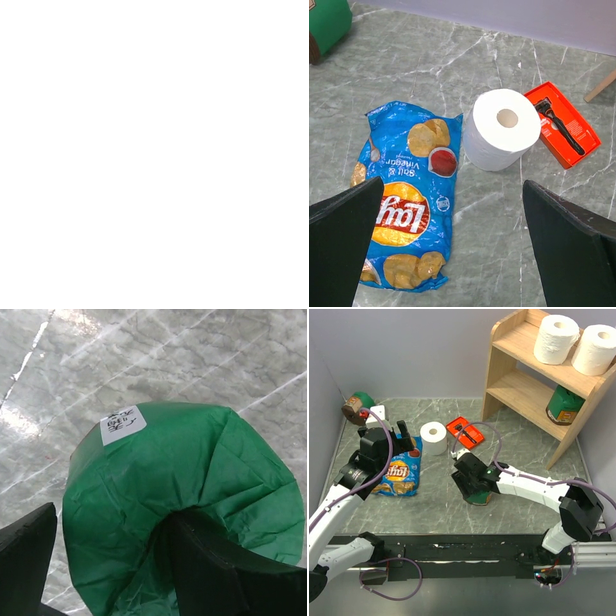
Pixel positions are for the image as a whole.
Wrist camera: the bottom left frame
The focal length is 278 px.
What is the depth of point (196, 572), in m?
0.083
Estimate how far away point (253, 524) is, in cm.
11.4
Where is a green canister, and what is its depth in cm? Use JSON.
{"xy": [184, 471], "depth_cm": 10.9}
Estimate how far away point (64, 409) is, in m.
0.209
